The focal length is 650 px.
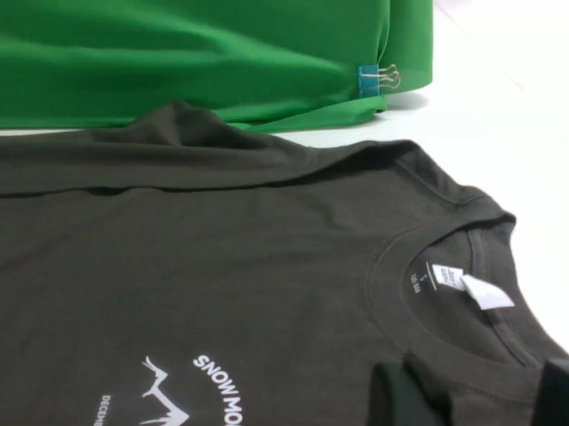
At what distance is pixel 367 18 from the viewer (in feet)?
2.15

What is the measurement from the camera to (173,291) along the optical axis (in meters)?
0.42

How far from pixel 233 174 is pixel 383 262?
0.17m

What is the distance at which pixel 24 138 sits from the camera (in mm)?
615

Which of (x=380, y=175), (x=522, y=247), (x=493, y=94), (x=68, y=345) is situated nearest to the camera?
(x=68, y=345)

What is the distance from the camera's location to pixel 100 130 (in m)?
0.64

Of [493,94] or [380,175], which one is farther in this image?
[493,94]

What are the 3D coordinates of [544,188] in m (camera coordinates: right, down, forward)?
(0.210, -0.019, 0.554)

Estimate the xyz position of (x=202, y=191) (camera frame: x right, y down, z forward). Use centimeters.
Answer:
(-6.8, -1.8, 54.3)

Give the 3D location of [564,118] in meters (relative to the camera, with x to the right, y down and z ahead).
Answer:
(0.277, -0.093, 0.683)

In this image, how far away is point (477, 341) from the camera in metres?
0.39

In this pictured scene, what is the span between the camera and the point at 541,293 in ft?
1.42

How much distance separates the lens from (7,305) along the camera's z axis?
40.8 centimetres

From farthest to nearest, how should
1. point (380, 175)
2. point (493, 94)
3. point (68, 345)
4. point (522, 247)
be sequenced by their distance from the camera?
point (493, 94)
point (380, 175)
point (522, 247)
point (68, 345)

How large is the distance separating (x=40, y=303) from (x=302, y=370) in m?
0.18

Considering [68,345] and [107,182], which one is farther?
[107,182]

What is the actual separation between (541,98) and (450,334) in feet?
1.38

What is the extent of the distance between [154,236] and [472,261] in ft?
0.74

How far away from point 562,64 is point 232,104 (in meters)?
0.41

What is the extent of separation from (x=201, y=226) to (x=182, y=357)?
0.15 m

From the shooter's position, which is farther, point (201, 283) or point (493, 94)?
point (493, 94)

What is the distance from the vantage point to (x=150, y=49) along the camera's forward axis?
0.65 m

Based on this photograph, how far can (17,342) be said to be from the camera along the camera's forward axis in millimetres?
377
